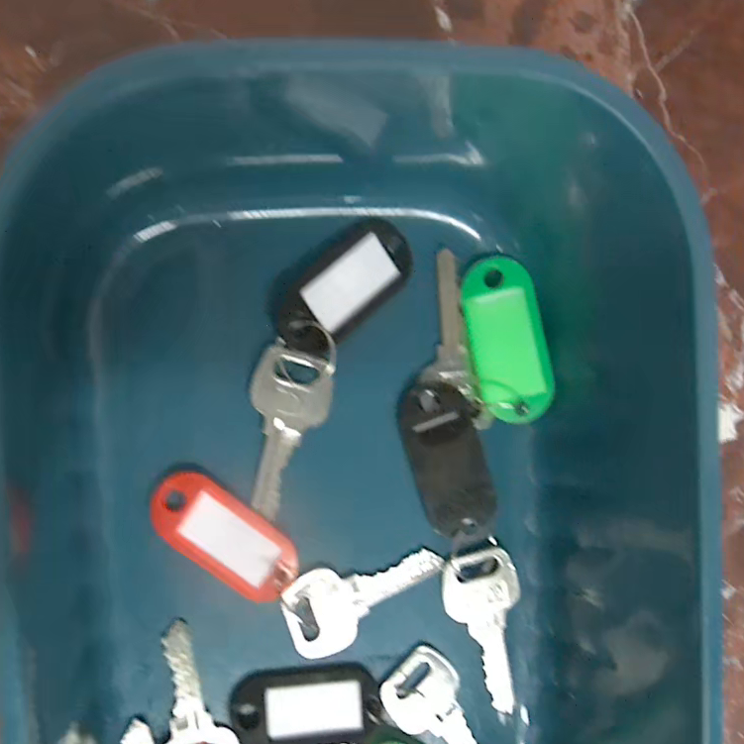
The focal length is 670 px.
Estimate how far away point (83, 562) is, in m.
0.187
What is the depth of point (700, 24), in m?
0.223
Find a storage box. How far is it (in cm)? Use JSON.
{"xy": [625, 430], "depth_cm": 18.2}
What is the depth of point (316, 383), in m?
0.205
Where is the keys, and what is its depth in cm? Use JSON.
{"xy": [306, 709], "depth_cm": 20.8}
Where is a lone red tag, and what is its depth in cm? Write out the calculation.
Location: (227, 546)
Endpoints: (157, 487), (288, 584)
Span in the image = sqrt((288 - 157)**2 + (584 - 487)**2) = 163 px
Real span ~ 4.9 cm
Distance = focal length * real span / span in the image = 670 * 4.9 / 163 = 20.1 cm
